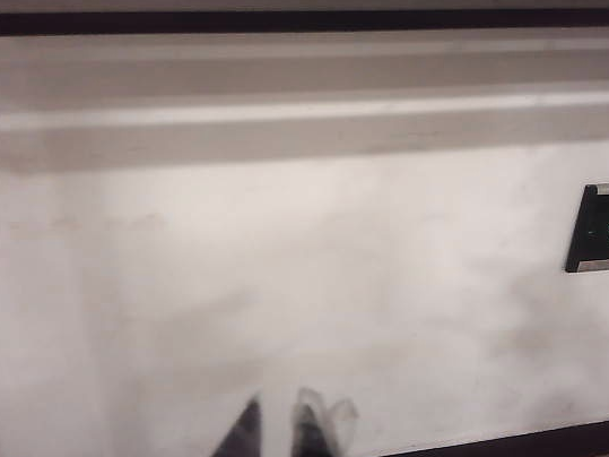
2m: is the spot at pixel x=40, y=339 farther than that from the camera? Yes or no?
no
which one is more distant the spot at pixel x=168, y=10 or the spot at pixel x=481, y=243
spot at pixel x=481, y=243
By what amount is the spot at pixel x=248, y=267 deeper than the spot at pixel x=37, y=146, in meters? Just the number.
0.134
Tell me whether the spot at pixel x=26, y=379 is closer to the camera than the spot at pixel x=608, y=354. Yes or no?
yes
Tell me how far it is between the spot at pixel x=168, y=10 and the spot at pixel x=608, y=354. Give it in meters. Just the number.
1.050
Kindly provide the distance between the spot at pixel x=248, y=267 and the spot at pixel x=481, y=243. Give it in meters. Just the number.
0.381
